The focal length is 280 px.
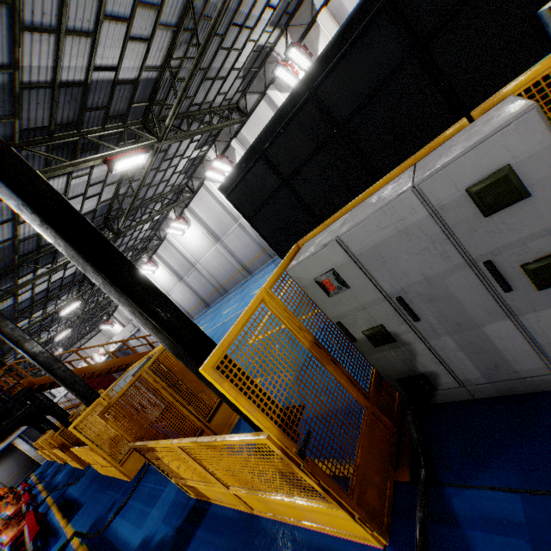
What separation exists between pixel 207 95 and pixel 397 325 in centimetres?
1505

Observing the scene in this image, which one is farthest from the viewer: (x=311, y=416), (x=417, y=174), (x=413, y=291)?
(x=311, y=416)

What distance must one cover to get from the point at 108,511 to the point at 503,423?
9225 millimetres

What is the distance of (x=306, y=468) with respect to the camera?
2.19 metres

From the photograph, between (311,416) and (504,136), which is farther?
(311,416)

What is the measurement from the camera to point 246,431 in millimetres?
5359

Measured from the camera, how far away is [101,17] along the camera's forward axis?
270 inches

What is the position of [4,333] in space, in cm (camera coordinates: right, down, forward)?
(-840, 180, 855)

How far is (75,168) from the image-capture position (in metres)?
8.80

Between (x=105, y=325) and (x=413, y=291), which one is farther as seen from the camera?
(x=105, y=325)

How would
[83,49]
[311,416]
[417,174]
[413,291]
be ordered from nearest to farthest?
1. [417,174]
2. [413,291]
3. [311,416]
4. [83,49]

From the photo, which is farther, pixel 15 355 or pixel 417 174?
pixel 15 355

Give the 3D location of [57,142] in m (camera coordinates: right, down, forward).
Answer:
(-6.99, -4.26, 8.82)

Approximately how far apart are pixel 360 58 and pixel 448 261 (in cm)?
577

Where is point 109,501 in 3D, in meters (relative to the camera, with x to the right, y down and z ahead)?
(-4.59, 6.26, 7.63)

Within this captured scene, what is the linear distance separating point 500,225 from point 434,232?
385mm

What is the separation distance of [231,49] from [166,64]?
3.86 m

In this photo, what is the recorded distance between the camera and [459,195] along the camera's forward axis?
6.06 feet

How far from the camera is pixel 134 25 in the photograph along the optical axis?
25.5 feet

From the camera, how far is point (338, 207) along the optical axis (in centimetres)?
775

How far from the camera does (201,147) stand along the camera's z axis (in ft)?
60.4

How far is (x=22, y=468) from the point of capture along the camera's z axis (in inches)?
1181

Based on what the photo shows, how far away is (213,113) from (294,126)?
1105cm
